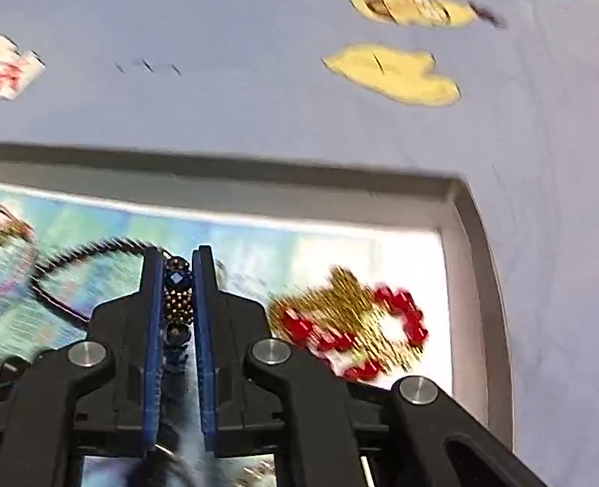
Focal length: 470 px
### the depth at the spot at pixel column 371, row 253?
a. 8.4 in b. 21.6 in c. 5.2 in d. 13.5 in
a.

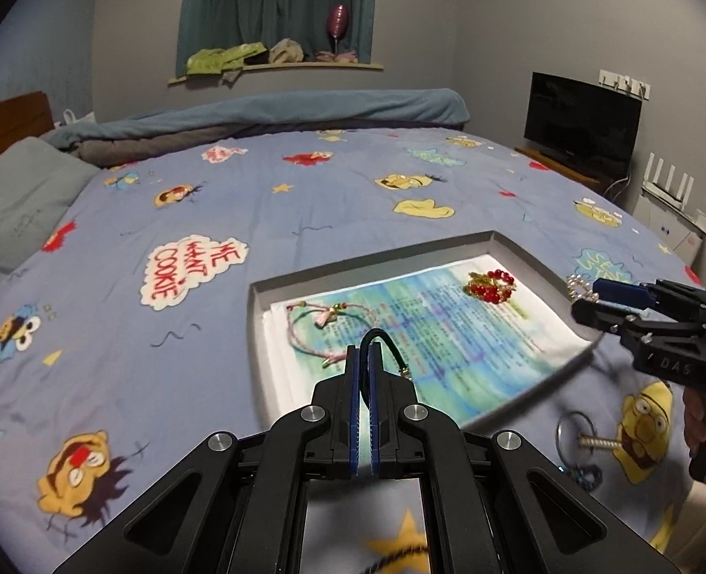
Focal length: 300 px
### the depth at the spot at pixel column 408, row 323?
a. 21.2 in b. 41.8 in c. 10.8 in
c.

